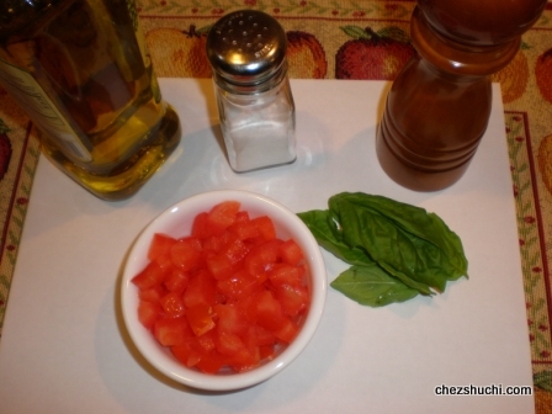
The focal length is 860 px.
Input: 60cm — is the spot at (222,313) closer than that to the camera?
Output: yep
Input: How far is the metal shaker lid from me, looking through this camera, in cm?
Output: 39.0cm from the camera.
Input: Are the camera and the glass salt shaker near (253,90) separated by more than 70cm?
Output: nope
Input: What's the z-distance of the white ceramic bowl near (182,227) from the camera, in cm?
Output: It's roughly 42.6cm from the lens.
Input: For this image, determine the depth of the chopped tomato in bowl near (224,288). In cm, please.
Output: The chopped tomato in bowl near (224,288) sits about 40.0cm away.
